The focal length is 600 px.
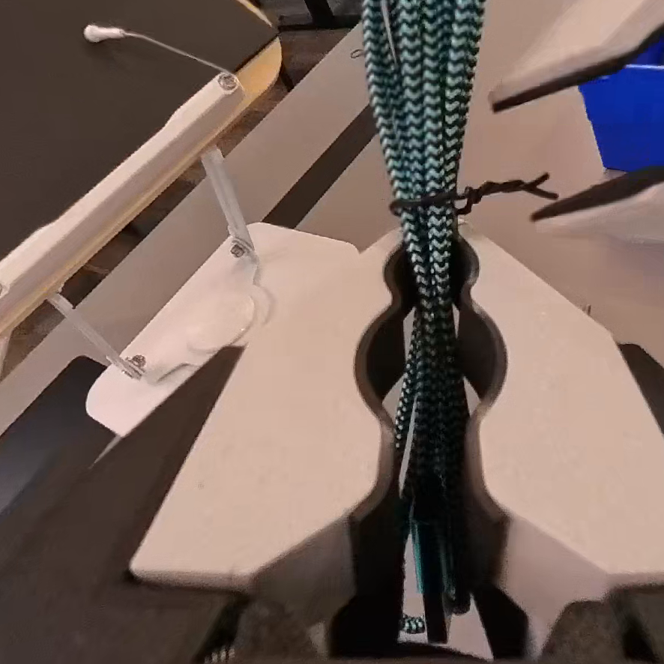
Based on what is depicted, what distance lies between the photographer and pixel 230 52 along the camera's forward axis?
1.410 feet

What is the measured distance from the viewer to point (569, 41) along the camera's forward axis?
3.99 inches

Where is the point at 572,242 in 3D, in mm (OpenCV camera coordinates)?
(185, -69, 426)

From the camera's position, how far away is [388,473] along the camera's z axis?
76 millimetres

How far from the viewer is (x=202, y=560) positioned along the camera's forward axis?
70 mm

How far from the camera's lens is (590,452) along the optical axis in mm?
73

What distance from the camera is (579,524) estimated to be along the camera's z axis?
0.215 ft

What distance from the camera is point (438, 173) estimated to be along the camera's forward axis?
0.11m

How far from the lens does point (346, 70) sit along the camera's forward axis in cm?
74.7

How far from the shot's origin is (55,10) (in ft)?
1.36
